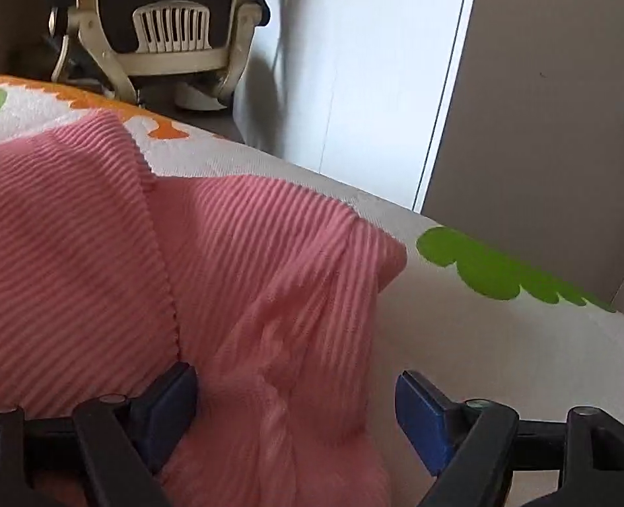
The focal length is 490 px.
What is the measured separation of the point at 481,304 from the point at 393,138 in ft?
1.78

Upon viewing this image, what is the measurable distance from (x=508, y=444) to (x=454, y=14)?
0.59 m

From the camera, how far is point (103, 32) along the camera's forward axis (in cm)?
94.9

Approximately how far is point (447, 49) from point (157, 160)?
1.421ft

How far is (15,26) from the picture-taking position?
1.39m

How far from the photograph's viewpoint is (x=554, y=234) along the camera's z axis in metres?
0.77

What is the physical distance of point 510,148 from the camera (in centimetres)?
64.8

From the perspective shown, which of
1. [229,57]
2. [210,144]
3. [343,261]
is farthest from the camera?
[229,57]

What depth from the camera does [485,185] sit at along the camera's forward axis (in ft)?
2.21

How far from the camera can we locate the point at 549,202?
728 millimetres

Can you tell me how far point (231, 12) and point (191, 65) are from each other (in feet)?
0.63

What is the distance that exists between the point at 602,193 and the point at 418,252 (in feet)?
2.24

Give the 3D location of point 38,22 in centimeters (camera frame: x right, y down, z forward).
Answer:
(-96.5, -83.5, 141.9)

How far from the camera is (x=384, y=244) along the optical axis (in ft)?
0.53

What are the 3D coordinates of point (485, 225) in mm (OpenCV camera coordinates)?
(262, -43, 714)

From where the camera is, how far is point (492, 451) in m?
0.07

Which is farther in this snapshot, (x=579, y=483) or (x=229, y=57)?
(x=229, y=57)

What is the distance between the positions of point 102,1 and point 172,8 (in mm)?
174

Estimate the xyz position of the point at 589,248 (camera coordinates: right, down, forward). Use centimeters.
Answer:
(52.4, -1.2, 82.5)

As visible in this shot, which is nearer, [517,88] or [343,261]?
[343,261]

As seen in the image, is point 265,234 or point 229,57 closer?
point 265,234

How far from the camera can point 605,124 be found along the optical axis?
67.2cm

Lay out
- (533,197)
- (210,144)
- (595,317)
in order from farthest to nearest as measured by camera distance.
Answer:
(533,197) > (210,144) > (595,317)
